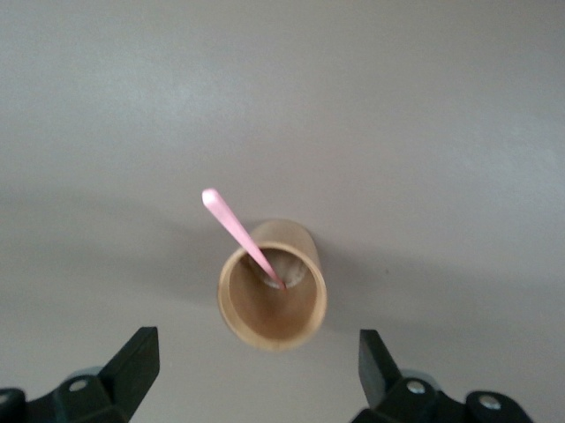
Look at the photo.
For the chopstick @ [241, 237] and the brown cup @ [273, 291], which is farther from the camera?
the brown cup
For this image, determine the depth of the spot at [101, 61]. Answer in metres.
0.353 metres
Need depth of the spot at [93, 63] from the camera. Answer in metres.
0.354 metres
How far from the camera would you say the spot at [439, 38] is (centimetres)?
34.0 centimetres
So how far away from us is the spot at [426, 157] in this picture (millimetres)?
355 millimetres
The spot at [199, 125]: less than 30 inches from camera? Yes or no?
yes
